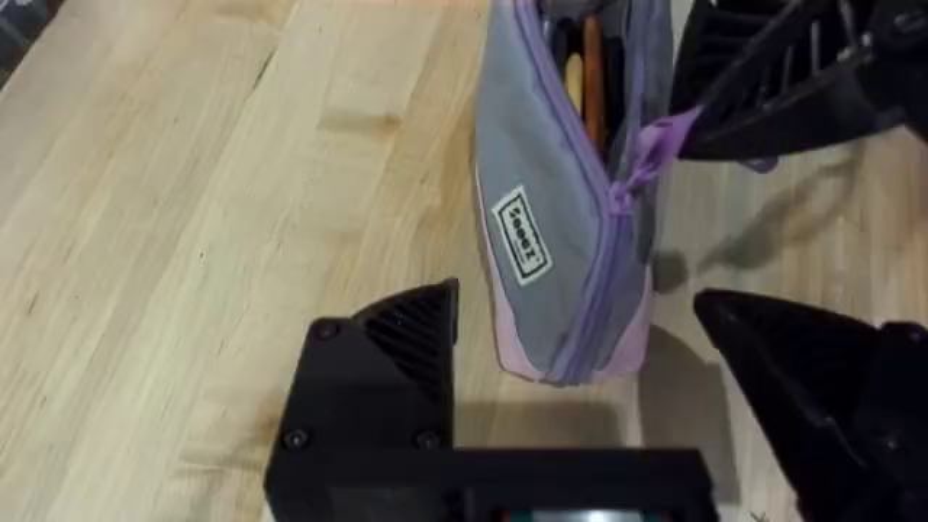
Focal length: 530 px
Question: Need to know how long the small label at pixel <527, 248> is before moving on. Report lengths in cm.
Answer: The estimated length of the small label at pixel <527, 248> is 3.9 cm.

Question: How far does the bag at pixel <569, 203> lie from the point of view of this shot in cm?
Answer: From the viewpoint of this photo, the bag at pixel <569, 203> is 20.4 cm away.

